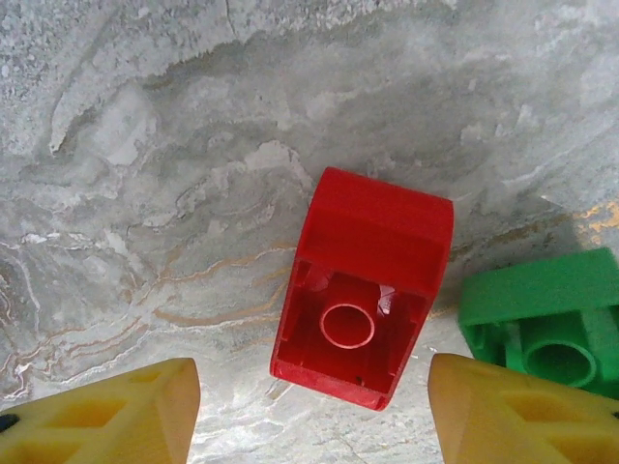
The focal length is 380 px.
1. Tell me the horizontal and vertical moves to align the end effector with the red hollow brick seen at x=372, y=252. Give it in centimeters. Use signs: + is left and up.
[-1.3, 3.3]
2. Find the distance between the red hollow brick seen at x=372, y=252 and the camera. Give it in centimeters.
8.3
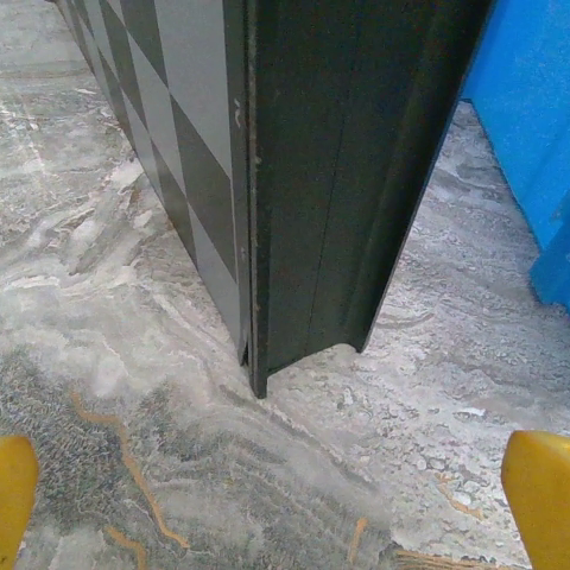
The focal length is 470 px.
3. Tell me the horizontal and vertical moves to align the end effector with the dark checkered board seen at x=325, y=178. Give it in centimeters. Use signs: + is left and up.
[-1.2, 5.0]
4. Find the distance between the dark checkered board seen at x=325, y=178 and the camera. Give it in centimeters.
9.5
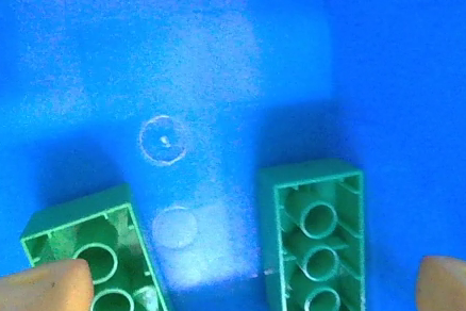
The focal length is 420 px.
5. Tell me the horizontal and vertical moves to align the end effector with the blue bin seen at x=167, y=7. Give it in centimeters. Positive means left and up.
[2.8, 4.7]
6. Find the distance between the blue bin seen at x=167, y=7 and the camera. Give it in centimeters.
13.8
